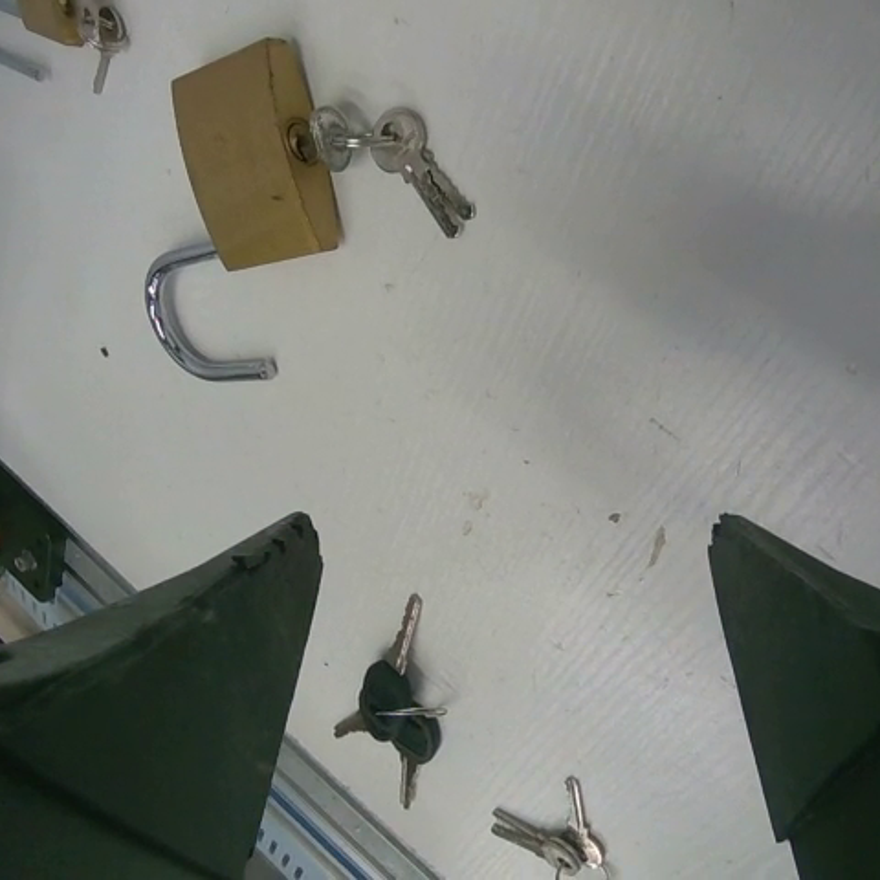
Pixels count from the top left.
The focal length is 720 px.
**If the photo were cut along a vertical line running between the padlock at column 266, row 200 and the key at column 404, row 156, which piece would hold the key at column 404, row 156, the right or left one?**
right

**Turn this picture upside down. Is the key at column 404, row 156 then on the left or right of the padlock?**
left

